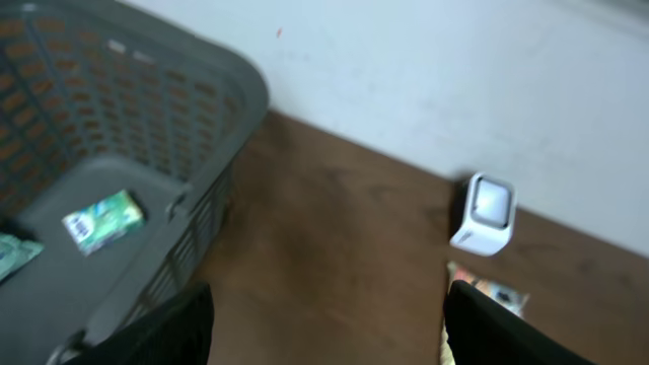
Prompt: Hand placement for shoving the green packet seen at (104, 221) away from the gripper: left or right side of it, from the camera's view?
Response: right

Prompt: If the green packet seen at (104, 221) were slid sideways to the nearer side edge of the photo, which edge would it reach, right or left?
Response: left

